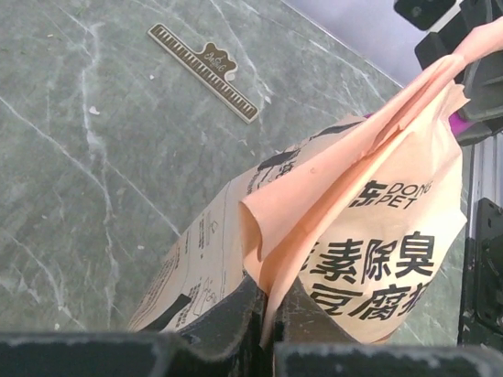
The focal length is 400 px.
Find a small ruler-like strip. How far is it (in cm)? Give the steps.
Pixel: (222, 89)
Opposite edges: (153, 27), (255, 117)
Size in pixels = sqrt((255 - 153)^2 + (117 - 27)^2) = 136 px
Actual size ≈ 15.2 cm
Distance from the camera = focal length * actual size / size in pixels = 400 * 15.2 / 136 = 44.7 cm
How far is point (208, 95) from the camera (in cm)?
43.7
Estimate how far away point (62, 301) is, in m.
0.29
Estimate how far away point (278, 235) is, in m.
0.11
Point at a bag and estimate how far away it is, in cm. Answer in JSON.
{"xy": [281, 233], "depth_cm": 10.8}
